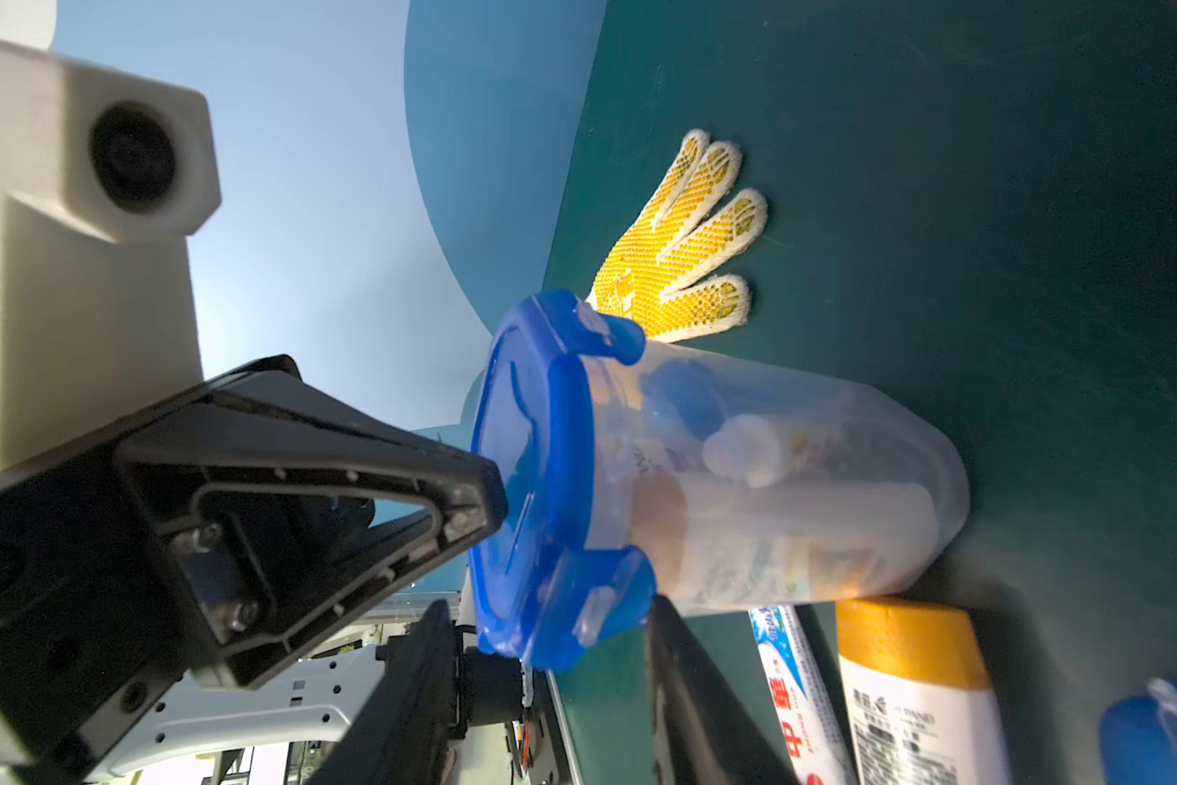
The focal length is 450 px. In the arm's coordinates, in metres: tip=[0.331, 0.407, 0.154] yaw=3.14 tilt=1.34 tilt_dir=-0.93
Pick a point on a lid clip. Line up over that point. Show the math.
Lid clip: at (596, 608)
Where the gripper would land: (570, 630)
Offset right in the picture ≈ 0.007 m
Offset up in the picture ≈ 0.004 m
Picture right, in the arm's axes = (cos(yaw), sin(yaw)) = (cos(3.14), sin(3.14)) = (-1.000, 0.002)
Picture up, in the arm's axes = (-sin(yaw), cos(yaw)) = (-0.002, -1.000)
Move = offset right · picture right + offset up · picture up = 0.007 · (-1.000, 0.002) + 0.004 · (-0.002, -1.000) = (-0.007, -0.004) m
Target = tip + move = (0.331, 0.407) + (-0.007, -0.004) = (0.324, 0.403) m
Length of the move = √((-0.007)² + (-0.004)²) = 0.008 m
Lined up before the move (within 0.02 m)? 0.008 < 0.02, so yes
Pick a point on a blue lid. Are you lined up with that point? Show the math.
Blue lid: at (521, 428)
Where the gripper would land: (570, 630)
Offset right in the picture ≈ -0.001 m
Offset up in the picture ≈ 0.041 m
Picture right, in the arm's axes = (cos(yaw), sin(yaw)) = (cos(3.14), sin(3.14)) = (-1.000, 0.002)
Picture up, in the arm's axes = (-sin(yaw), cos(yaw)) = (-0.002, -1.000)
Move = offset right · picture right + offset up · picture up = -0.001 · (-1.000, 0.002) + 0.041 · (-0.002, -1.000) = (0.001, -0.041) m
Target = tip + move = (0.331, 0.407) + (0.001, -0.041) = (0.332, 0.366) m
Length of the move = √(0.001² + (-0.041)²) = 0.041 m
Lined up (within 0.02 m)? 0.041 ≥ 0.02, so no
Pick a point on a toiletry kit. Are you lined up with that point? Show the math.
Toiletry kit: at (743, 450)
Where the gripper would land: (570, 630)
Offset right in the picture ≈ 0.013 m
Offset up in the picture ≈ 0.038 m
Picture right, in the arm's axes = (cos(yaw), sin(yaw)) = (cos(3.14), sin(3.14)) = (-1.000, 0.002)
Picture up, in the arm's axes = (-sin(yaw), cos(yaw)) = (-0.002, -1.000)
Move = offset right · picture right + offset up · picture up = 0.013 · (-1.000, 0.002) + 0.038 · (-0.002, -1.000) = (-0.013, -0.038) m
Target = tip + move = (0.331, 0.407) + (-0.013, -0.038) = (0.318, 0.369) m
Length of the move = √((-0.013)² + (-0.038)²) = 0.040 m
Lined up (within 0.02 m)? 0.040 ≥ 0.02, so no
